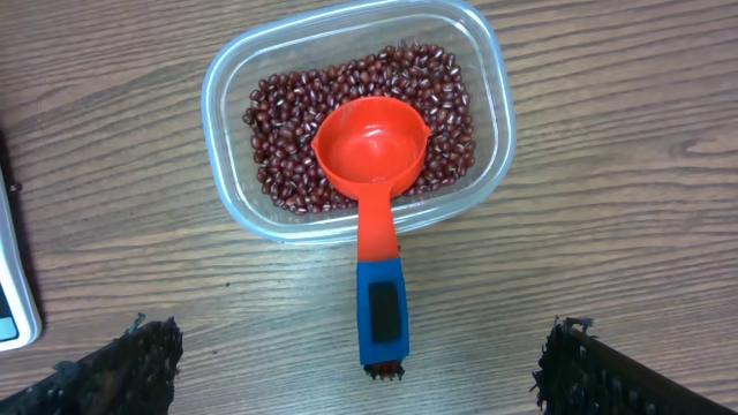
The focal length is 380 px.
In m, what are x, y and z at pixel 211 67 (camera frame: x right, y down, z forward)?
(-0.080, -0.071, 0.192)

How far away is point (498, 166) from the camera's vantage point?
0.624 ft

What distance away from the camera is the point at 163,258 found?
0.274 metres

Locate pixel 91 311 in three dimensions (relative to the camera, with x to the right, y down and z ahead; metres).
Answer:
(-0.205, 0.079, 0.277)

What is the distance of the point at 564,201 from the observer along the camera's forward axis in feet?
0.852

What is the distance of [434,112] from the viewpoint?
22.6cm

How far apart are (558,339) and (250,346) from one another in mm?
234

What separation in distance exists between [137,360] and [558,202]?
260 mm

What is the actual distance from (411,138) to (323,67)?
71 mm

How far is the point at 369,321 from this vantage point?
0.548ft

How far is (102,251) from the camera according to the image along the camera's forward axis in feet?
0.905

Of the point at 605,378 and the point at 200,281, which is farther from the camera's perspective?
the point at 200,281

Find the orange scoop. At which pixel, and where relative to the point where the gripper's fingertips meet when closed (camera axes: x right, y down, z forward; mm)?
[371, 145], offset (4, -73, 143)

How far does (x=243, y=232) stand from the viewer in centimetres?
27.1

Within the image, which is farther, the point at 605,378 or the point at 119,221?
the point at 119,221

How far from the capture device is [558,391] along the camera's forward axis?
3.49 inches

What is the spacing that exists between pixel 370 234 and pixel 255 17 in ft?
0.627
